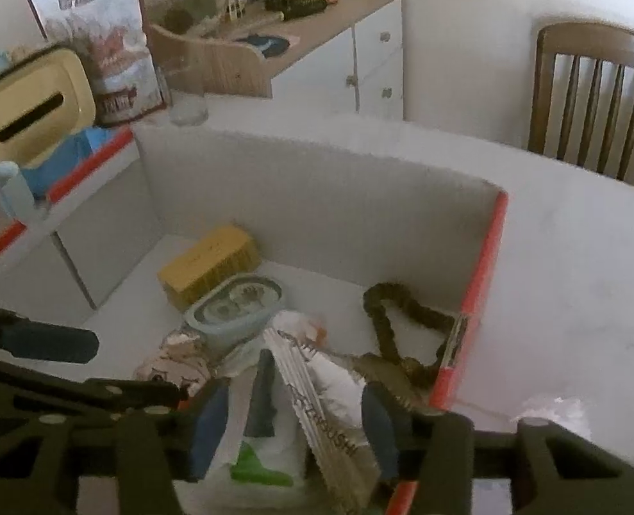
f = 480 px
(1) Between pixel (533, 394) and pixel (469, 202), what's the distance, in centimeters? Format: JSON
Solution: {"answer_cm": 12.6}
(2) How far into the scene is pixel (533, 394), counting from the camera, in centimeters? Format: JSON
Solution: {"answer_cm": 26.7}
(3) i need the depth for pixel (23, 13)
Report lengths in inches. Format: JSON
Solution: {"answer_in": 22.1}
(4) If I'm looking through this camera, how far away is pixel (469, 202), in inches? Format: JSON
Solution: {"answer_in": 10.1}
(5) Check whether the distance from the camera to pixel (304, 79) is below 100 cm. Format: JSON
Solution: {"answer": true}
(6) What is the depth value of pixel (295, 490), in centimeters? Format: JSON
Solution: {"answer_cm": 20.0}
